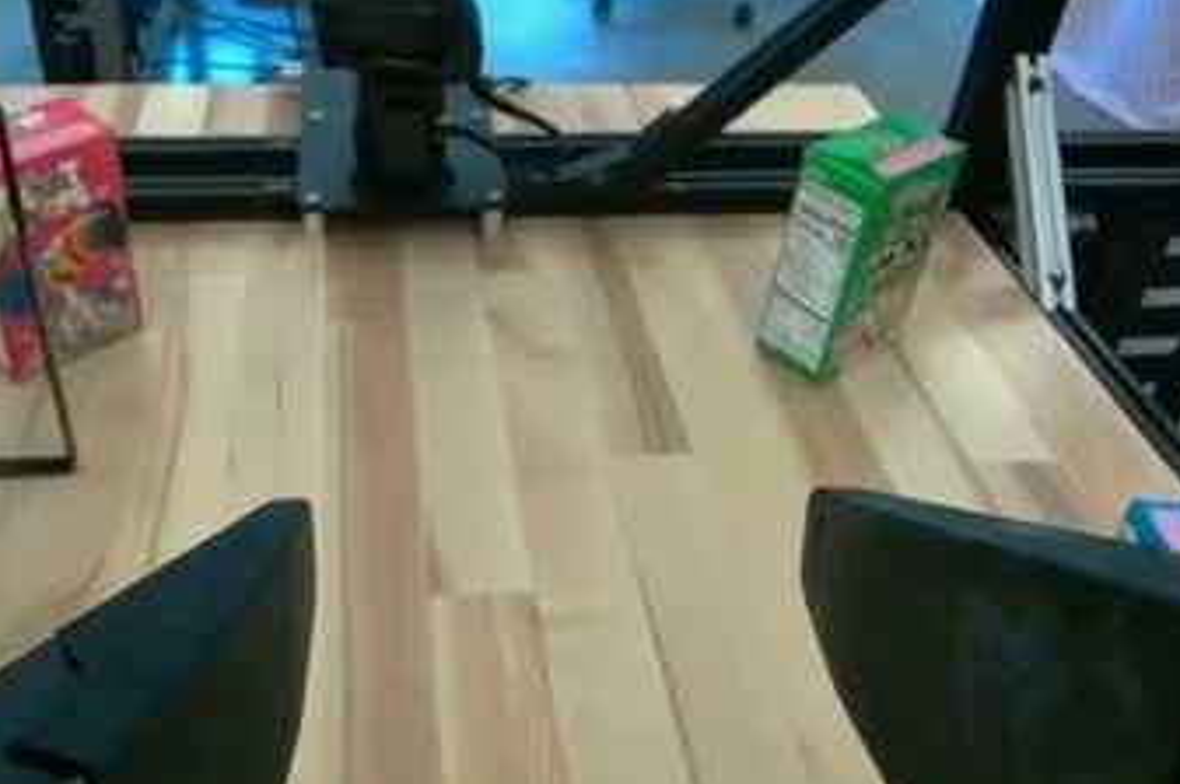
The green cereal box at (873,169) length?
approx. 137 mm
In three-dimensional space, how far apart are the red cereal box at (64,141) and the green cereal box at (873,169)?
approx. 374 mm
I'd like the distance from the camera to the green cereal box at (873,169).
approx. 528 mm
